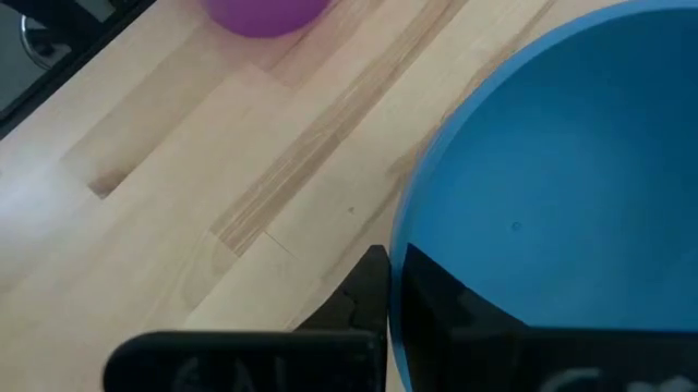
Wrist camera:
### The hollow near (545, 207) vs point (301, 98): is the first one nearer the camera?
yes

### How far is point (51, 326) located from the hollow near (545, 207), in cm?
27.1 cm

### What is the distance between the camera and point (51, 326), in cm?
20.5 cm

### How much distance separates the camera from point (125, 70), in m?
0.251 m

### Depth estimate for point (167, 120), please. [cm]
23.7 cm

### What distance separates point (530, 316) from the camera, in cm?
14.1 cm

